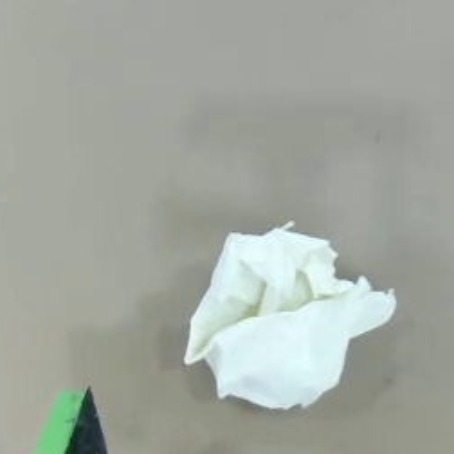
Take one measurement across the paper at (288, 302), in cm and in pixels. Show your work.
Real size ≈ 6.2 cm
Opposite edges: (218, 395), (331, 248)
Size in pixels = sqrt((331 - 218)^2 + (395 - 248)^2) = 185 px
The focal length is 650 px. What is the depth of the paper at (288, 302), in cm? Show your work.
Distance from the camera = focal length * real size / size in pixels = 650 * 6.2 / 185 = 21.8 cm
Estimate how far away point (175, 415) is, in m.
0.226
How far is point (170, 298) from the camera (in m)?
0.226
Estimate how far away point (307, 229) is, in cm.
22.6
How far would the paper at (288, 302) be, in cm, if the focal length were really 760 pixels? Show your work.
Distance from the camera = focal length * real size / size in pixels = 760 * 6.2 / 185 = 25.5 cm
